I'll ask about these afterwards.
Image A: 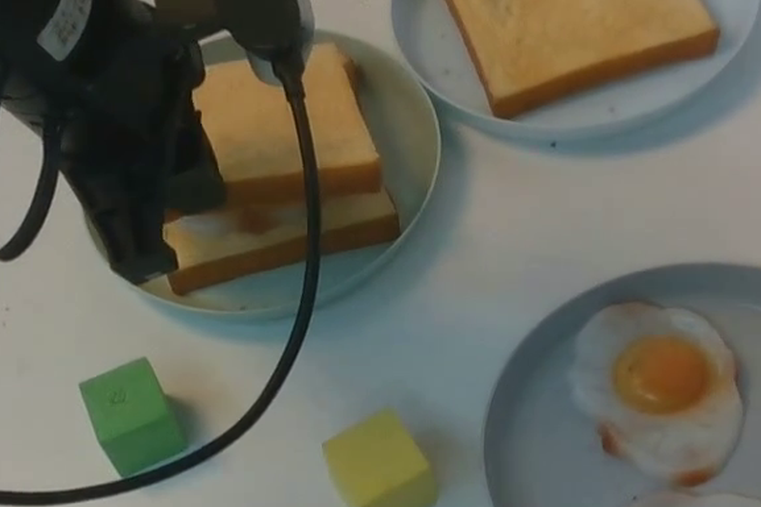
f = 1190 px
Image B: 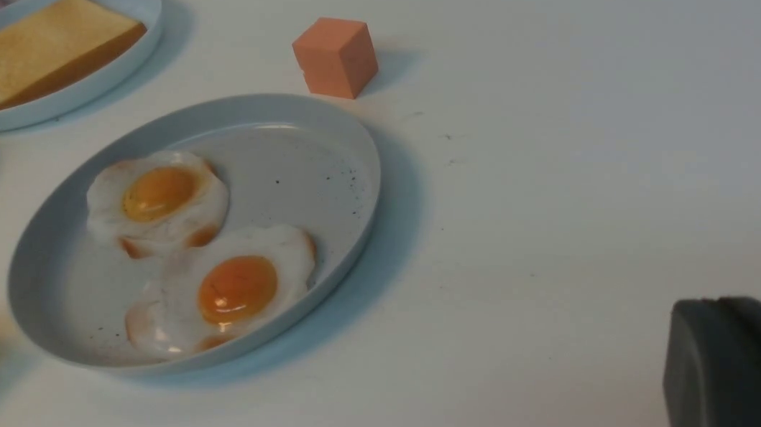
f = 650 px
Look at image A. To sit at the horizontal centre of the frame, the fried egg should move left.
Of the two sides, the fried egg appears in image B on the left.
